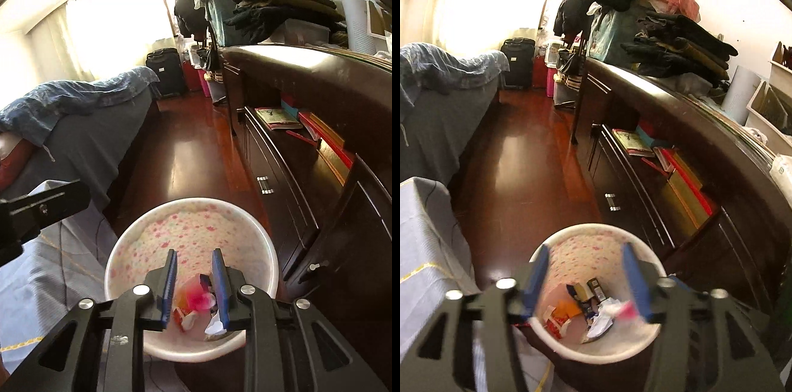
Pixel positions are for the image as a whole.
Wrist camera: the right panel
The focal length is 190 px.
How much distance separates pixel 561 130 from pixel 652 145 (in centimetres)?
95.2

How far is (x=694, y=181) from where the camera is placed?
41.8 centimetres

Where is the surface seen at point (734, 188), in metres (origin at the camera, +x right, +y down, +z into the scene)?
(0.228, -0.014, 0.242)

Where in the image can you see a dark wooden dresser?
(692, 168)

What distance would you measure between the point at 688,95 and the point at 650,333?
1.854 feet

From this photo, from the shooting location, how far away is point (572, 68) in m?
1.199

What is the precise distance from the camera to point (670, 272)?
1.287 feet

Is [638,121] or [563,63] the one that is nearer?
[638,121]

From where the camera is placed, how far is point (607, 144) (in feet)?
2.373

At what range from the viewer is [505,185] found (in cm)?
88.8

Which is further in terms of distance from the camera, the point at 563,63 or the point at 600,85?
the point at 563,63

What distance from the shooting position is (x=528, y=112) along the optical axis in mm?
1552

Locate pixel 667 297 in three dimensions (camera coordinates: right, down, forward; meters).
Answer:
(0.031, 0.043, 0.066)

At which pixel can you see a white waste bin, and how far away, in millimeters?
[555,240], 272 millimeters

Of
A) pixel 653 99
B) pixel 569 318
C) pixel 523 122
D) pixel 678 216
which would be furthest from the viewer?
pixel 523 122

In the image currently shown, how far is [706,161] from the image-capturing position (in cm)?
29.7

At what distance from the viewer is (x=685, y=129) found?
337 millimetres

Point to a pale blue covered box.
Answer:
[400,256]

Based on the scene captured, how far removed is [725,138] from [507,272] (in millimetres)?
762

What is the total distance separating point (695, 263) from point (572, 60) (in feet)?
4.898

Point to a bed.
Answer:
[435,120]
